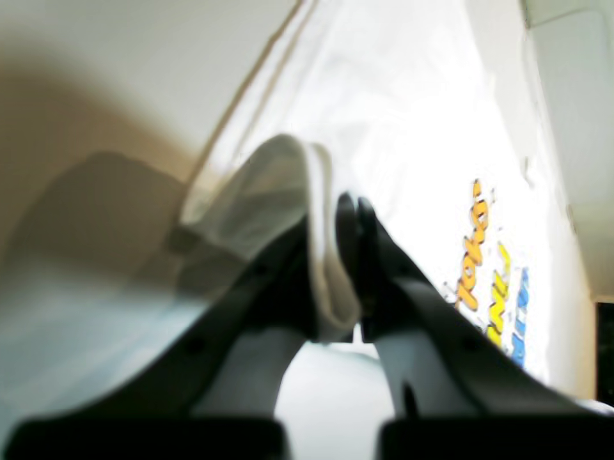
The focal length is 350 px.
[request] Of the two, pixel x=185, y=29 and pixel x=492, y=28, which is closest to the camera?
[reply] pixel x=185, y=29
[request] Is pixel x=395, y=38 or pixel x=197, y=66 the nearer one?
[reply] pixel x=197, y=66
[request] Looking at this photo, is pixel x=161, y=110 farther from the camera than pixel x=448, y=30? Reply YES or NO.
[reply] NO
